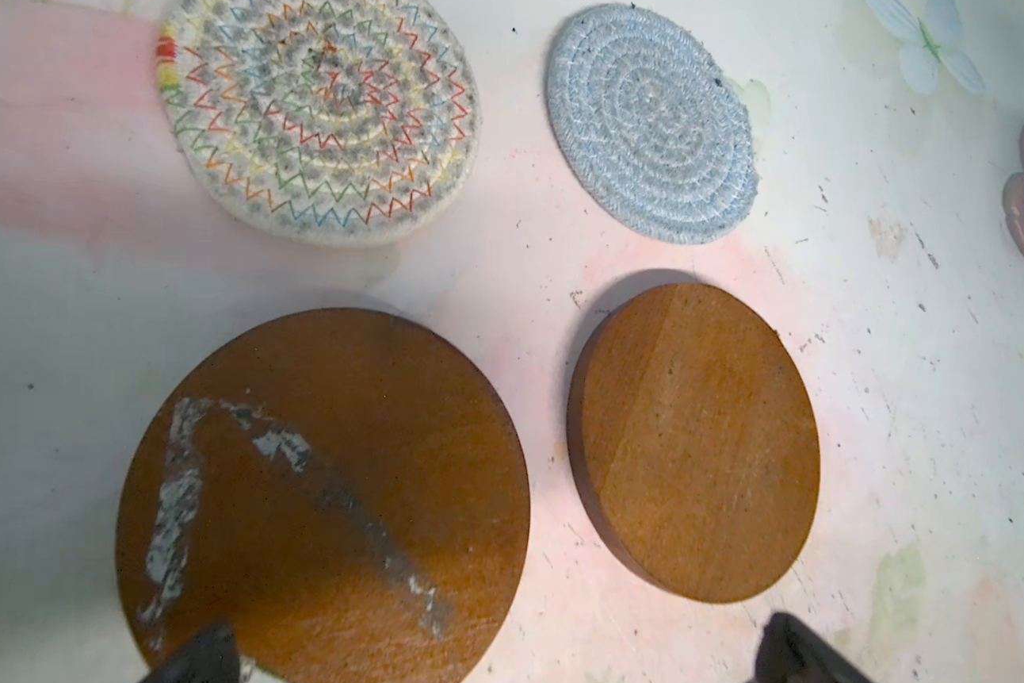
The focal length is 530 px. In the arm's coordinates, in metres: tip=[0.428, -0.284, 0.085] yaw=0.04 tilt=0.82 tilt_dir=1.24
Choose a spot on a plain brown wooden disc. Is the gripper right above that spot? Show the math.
Plain brown wooden disc: at (349, 542)
Spot straight below the gripper: (409, 585)
Offset right in the image ≈ -0.018 m
Offset up in the image ≈ 0.011 m
Image right, in the arm's axes = (cos(yaw), sin(yaw)) = (cos(0.04), sin(0.04)) = (0.999, 0.040)
Image up, in the arm's axes = (-sin(yaw), cos(yaw)) = (-0.040, 0.999)
Move = offset right × image right + offset up × image up = -0.018 × (0.999, 0.040) + 0.011 × (-0.040, 0.999) = (-0.018, 0.010) m
Target = tip + move = (0.428, -0.284) + (-0.018, 0.010) = (0.410, -0.274) m
Distance to move = √((-0.018)² + 0.010²) = 0.021 m
Lined up (within 0.02 m)? 0.021 ≥ 0.02, so no
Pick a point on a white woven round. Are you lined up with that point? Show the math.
White woven round: at (312, 67)
Spot straight below the gripper: (409, 585)
Offset right in the image ≈ -0.040 m
Offset up in the image ≈ 0.152 m
Image right, in the arm's axes = (cos(yaw), sin(yaw)) = (cos(0.04), sin(0.04)) = (0.999, 0.040)
Image up, in the arm's axes = (-sin(yaw), cos(yaw)) = (-0.040, 0.999)
Move = offset right × image right + offset up × image up = -0.040 × (0.999, 0.040) + 0.152 × (-0.040, 0.999) = (-0.046, 0.150) m
Target = tip + move = (0.428, -0.284) + (-0.046, 0.150) = (0.382, -0.134) m
Distance to move = √((-0.046)² + 0.150²) = 0.157 m
Lined up (within 0.02 m)? 0.157 ≥ 0.02, so no
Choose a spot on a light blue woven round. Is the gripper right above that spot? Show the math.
Light blue woven round: at (645, 110)
Spot straight below the gripper: (409, 585)
Offset right in the image ≈ 0.097 m
Offset up in the image ≈ 0.172 m
Image right, in the arm's axes = (cos(yaw), sin(yaw)) = (cos(0.04), sin(0.04)) = (0.999, 0.040)
Image up, in the arm's axes = (-sin(yaw), cos(yaw)) = (-0.040, 0.999)
Move = offset right × image right + offset up × image up = 0.097 × (0.999, 0.040) + 0.172 × (-0.040, 0.999) = (0.090, 0.176) m
Target = tip + move = (0.428, -0.284) + (0.090, 0.176) = (0.518, -0.108) m
Distance to move = √(0.090² + 0.176²) = 0.198 m
Lined up (within 0.02 m)? 0.198 ≥ 0.02, so no
